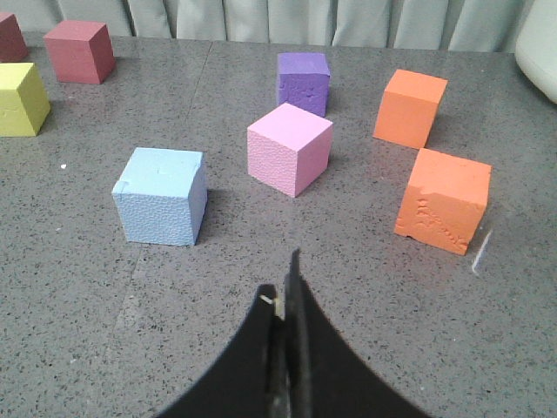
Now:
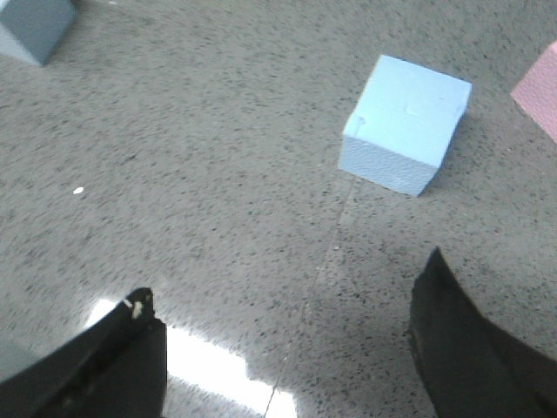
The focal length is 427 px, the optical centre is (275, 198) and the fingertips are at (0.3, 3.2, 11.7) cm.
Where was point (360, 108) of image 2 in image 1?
[124, 176]
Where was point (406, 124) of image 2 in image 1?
[160, 179]
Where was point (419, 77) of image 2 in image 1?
[165, 154]
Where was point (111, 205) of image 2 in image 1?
out of view
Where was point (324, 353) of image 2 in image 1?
[128, 383]
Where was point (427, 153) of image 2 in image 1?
[177, 191]
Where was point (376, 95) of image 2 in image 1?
[135, 167]
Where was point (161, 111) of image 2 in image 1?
out of view
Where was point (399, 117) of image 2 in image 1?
[154, 176]
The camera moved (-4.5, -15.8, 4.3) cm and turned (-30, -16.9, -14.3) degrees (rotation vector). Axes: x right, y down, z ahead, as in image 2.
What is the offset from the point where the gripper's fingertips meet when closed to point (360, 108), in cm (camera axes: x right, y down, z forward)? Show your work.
In image 1: (124, 176)
Lens distortion: small
Without the rotation = (124, 176) rotated by (30, 16.9, 14.3) degrees = (284, -97)
Shift in y = -97 - 108 = -205 px
Pixels from centre = -97 - 198 = -295 px
Depth = (focal length · move down - pixels from centre · move ahead) / shift = (427 · (-15.8) - (-295) · 4.3) / (-205) = (-6746.6 - (-1268.5)) / (-205) = -5478.1 / (-205) = 26.7 cm
Right of the camera = (x - centre x) · depth / focal length = (360 - 275) · 26.7 / 427 = 5.3 cm
Down from the camera = (y - centre y) · depth / focal length = (108 - 198) · 26.7 / 427 = -5.6 cm
From the fingertips = (right, down, depth) - fingertips = (5.3, -5.6, 26.7) - (0.3, 3.2, 11.7) = (5.0, -8.8, 15.0) cm
Between the fingers? no
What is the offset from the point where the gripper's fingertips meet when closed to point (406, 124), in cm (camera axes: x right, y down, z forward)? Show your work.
In image 1: (160, 179)
Lens distortion: small
Without the rotation = (160, 179) rotated by (30, 16.9, 14.3) degrees = (322, -86)
Shift in y = -86 - 124 = -210 px
Pixels from centre = -86 - 198 = -284 px
Depth = (focal length · move down - pixels from centre · move ahead) / shift = (427 · (-15.8) - (-284) · 4.3) / (-210) = (-6746.6 - (-1221.2)) / (-210) = -5525.4 / (-210) = 26.3 cm
Right of the camera = (x - centre x) · depth / focal length = (406 - 275) · 26.3 / 427 = 8.1 cm
Down from the camera = (y - centre y) · depth / focal length = (124 - 198) · 26.3 / 427 = -4.6 cm
From the fingertips = (right, down, depth) - fingertips = (8.1, -4.6, 26.3) - (0.3, 3.2, 11.7) = (7.8, -7.8, 14.6) cm
Between the fingers? no
